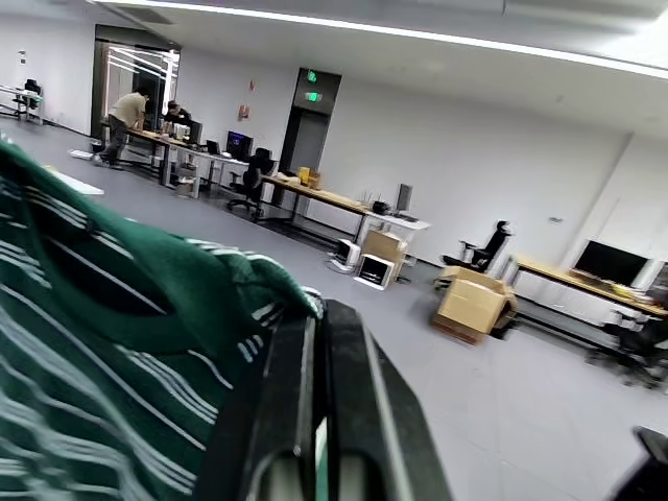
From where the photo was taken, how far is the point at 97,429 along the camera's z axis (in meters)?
0.127

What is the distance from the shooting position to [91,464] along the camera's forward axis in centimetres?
13.3

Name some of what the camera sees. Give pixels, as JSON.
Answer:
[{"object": "doorway", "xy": [306, 130]}]

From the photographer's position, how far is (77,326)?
0.385 feet

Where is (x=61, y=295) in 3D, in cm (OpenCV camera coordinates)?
(-10.0, 0.9, 11.7)

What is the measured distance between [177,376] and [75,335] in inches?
1.68

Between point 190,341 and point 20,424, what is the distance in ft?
0.302

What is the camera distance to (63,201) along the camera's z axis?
0.111 meters

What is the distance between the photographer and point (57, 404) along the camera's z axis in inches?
4.93

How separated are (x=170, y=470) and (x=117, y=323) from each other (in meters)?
0.060

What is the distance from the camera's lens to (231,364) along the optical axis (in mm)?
110

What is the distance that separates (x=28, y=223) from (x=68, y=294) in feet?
0.095

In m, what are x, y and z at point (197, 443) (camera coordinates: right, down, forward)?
(-0.050, 0.063, 0.118)

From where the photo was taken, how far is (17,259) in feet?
0.386

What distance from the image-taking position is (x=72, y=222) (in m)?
0.112
